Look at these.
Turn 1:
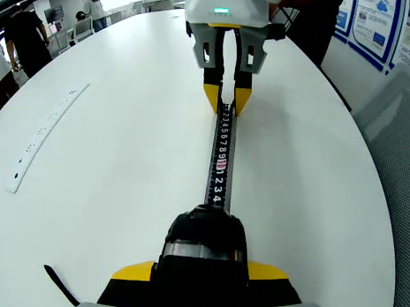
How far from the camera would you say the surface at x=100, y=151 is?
22.2 centimeters
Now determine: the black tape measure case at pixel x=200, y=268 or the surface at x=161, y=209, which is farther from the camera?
the surface at x=161, y=209
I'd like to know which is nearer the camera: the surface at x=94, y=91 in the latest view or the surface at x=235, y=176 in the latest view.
the surface at x=235, y=176 in the latest view
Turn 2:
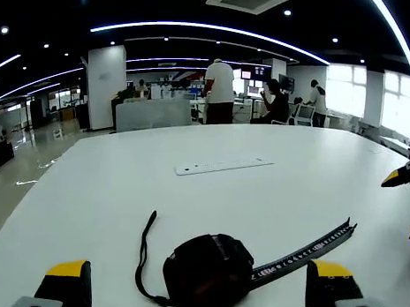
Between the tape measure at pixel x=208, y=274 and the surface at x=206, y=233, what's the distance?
14.8 centimeters
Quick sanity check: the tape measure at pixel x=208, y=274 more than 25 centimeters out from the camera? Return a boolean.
false
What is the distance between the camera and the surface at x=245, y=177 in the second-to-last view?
19.7 centimeters
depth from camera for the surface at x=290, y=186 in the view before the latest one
18.9 centimeters
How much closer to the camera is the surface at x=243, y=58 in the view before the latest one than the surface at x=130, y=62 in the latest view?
493.5 centimeters
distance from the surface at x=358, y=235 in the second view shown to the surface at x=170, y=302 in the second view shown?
33.3 centimeters
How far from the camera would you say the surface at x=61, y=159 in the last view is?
57.3 centimeters
